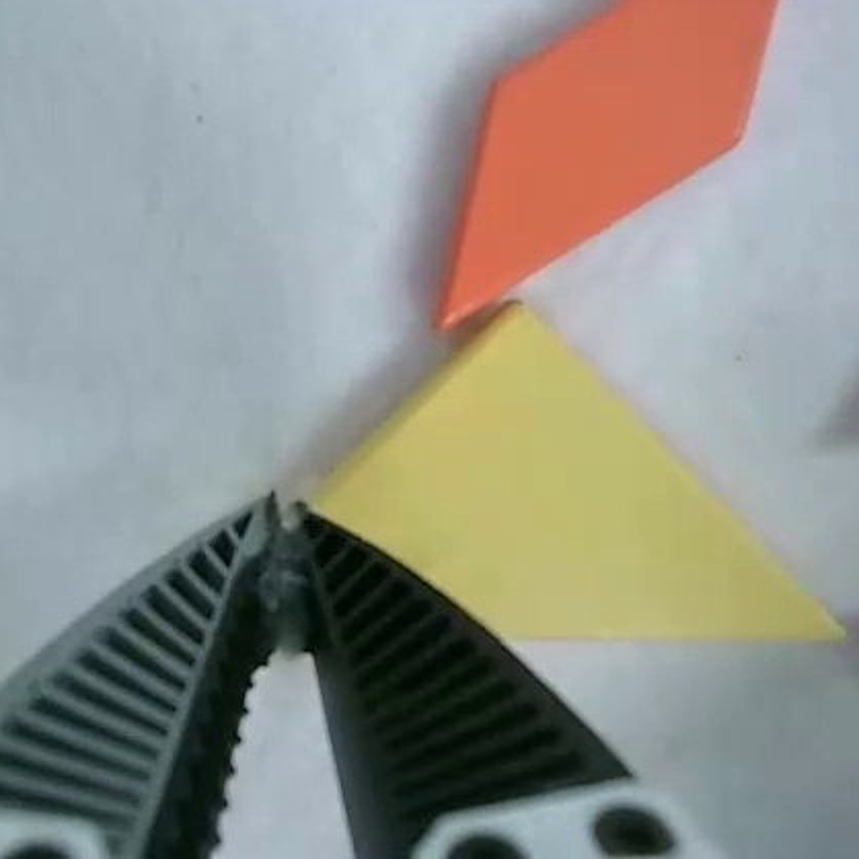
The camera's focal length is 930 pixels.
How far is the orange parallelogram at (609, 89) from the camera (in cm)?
12.3
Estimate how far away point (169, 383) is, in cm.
13.8
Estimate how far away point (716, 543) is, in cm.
13.0
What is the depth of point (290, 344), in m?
0.137
